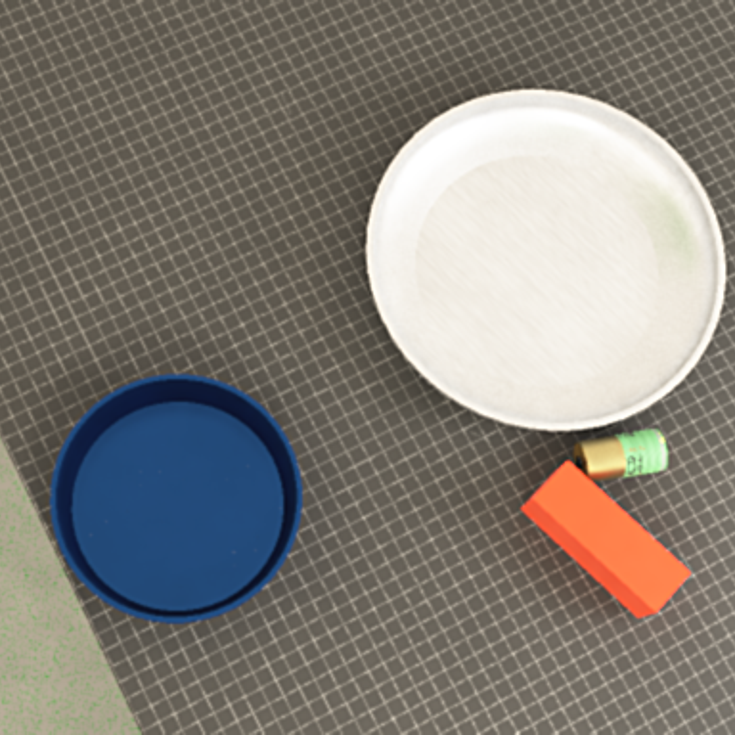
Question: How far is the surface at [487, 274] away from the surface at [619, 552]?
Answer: 7.6 in.

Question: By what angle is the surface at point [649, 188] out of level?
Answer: 26 degrees.

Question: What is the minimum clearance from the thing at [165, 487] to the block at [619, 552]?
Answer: 5.3 in.

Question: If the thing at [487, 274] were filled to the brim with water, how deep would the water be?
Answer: 1.0 in.

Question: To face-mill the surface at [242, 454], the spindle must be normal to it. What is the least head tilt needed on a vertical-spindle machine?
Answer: 0 degrees.

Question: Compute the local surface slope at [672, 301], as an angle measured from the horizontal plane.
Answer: 22 degrees.

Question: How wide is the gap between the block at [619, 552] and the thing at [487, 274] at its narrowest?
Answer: 0.8 in.

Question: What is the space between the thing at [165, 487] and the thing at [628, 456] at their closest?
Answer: 6.7 in.

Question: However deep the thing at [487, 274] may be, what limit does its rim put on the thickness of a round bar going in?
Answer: 8.5 in.

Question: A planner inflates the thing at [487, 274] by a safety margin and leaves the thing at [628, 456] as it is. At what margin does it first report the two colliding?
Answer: 0.3 in.

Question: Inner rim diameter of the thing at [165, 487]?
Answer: 5.5 in.

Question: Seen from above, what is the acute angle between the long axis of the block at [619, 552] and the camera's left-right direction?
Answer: 43 degrees.

